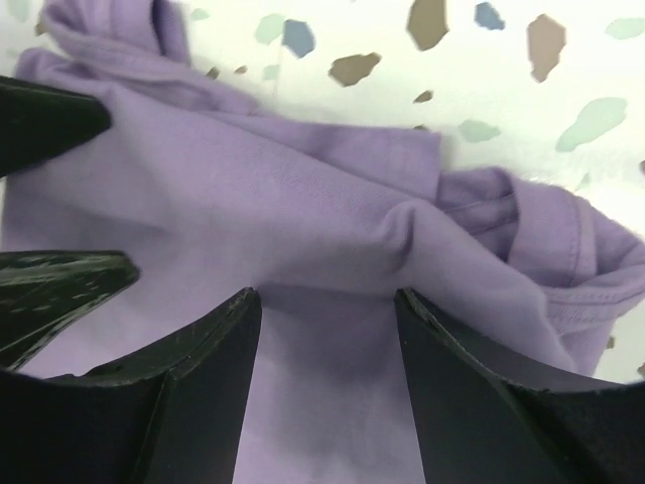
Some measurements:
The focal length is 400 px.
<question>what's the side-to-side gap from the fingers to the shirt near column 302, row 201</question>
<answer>Left by 8 millimeters.</answer>
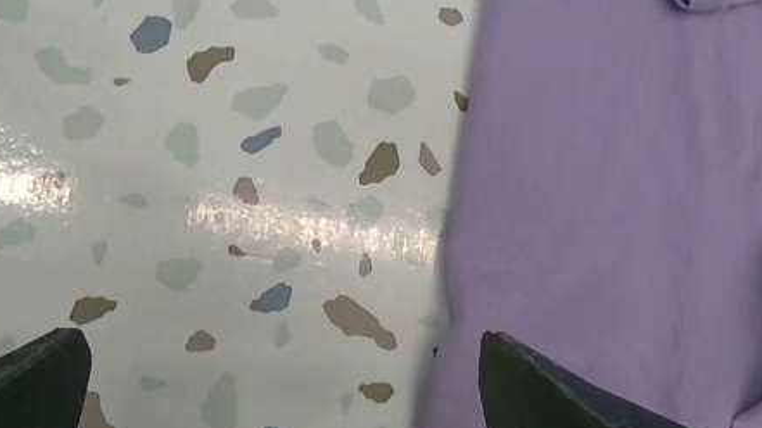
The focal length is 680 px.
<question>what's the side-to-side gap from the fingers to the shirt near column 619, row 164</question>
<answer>Right by 133 millimeters.</answer>
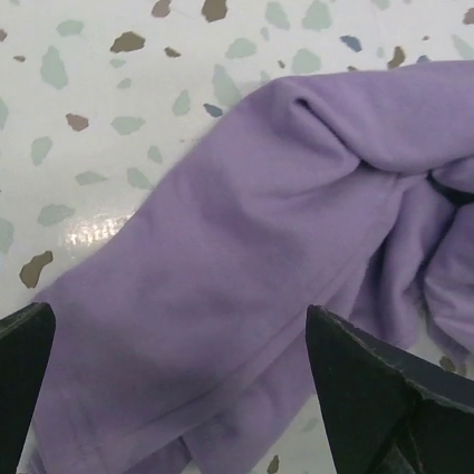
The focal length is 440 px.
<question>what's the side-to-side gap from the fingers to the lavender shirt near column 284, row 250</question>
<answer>Right by 47 millimeters.</answer>
